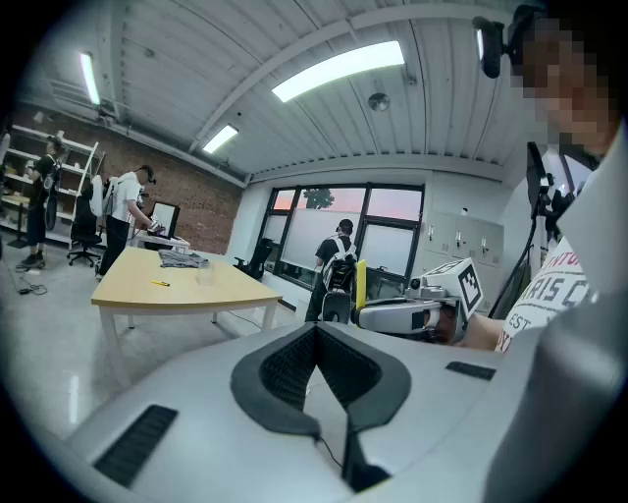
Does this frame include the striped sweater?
nope
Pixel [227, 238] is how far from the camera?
4.20 m
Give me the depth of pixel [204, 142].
2.46 m
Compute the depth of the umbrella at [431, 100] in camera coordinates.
I don't see the umbrella anywhere in the frame.
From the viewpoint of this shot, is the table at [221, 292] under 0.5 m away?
nope
